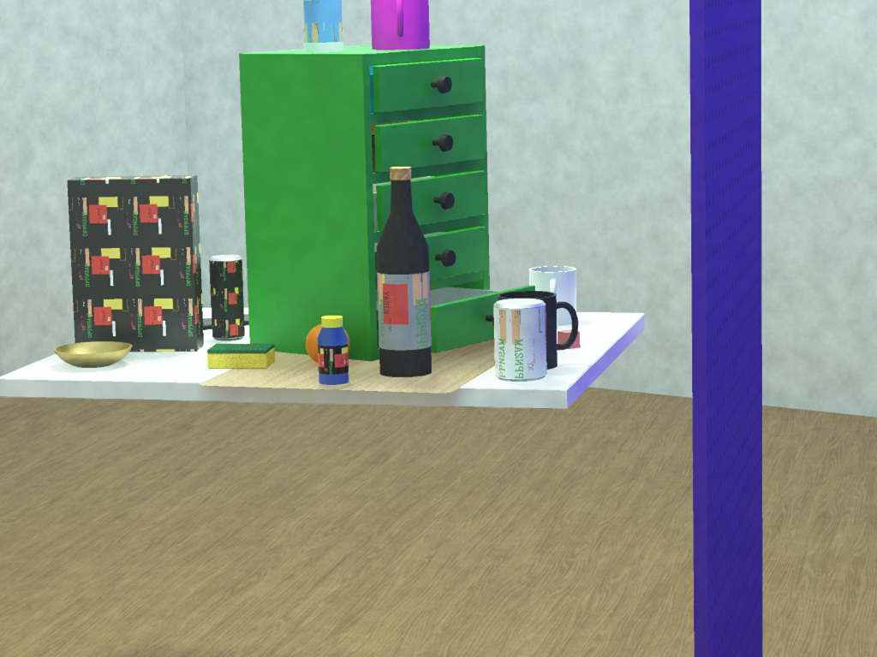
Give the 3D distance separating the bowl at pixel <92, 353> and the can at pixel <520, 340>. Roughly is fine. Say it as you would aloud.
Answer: Sixty-six centimetres.
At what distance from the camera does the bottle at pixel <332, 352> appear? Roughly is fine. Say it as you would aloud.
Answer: Three hundred thirty centimetres.
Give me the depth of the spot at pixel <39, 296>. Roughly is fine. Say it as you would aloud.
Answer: Seven hundred twenty centimetres.
